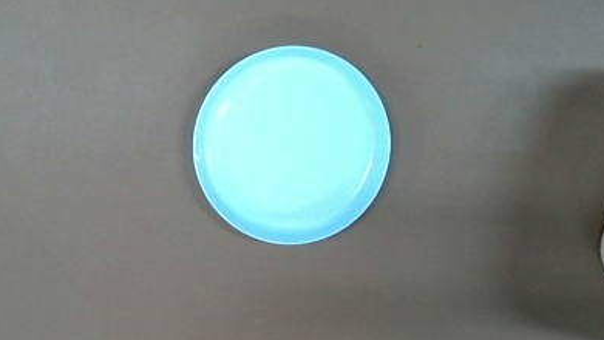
For a 80 millimeters opening, is the light blue plate narrow enough? Yes or no?
=> no
please estimate depth for the light blue plate
=> 574 millimeters
